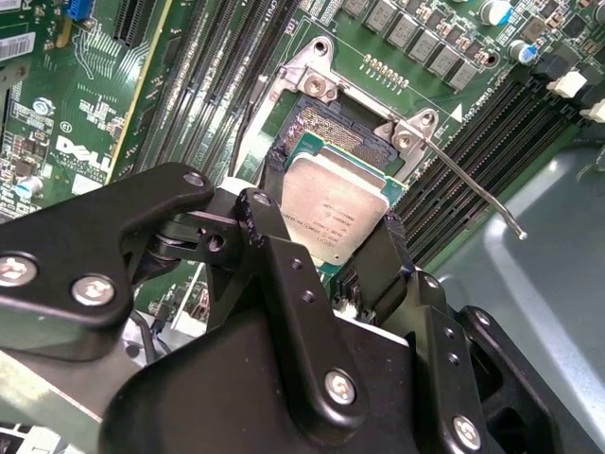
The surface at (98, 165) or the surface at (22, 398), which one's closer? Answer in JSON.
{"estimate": "surface at (22, 398)"}
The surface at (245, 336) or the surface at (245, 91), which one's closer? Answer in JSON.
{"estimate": "surface at (245, 336)"}
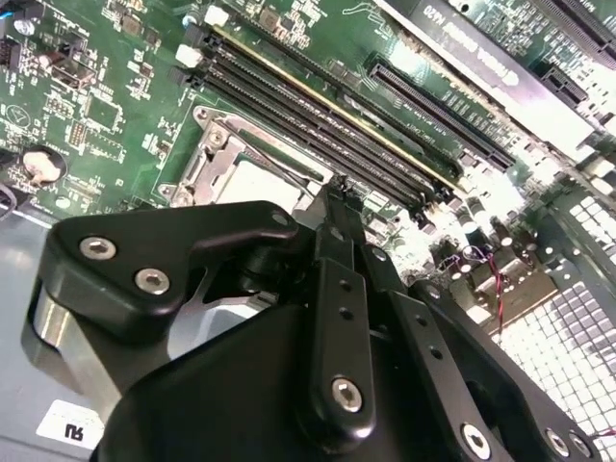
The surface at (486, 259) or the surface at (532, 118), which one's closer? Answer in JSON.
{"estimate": "surface at (532, 118)"}
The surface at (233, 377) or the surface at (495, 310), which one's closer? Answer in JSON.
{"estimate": "surface at (233, 377)"}
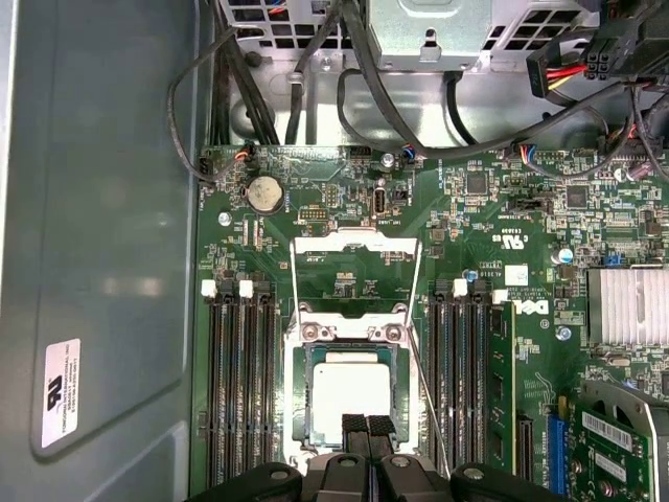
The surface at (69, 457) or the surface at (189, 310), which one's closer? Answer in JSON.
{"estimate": "surface at (69, 457)"}
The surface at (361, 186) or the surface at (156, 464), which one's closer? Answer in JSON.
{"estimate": "surface at (156, 464)"}
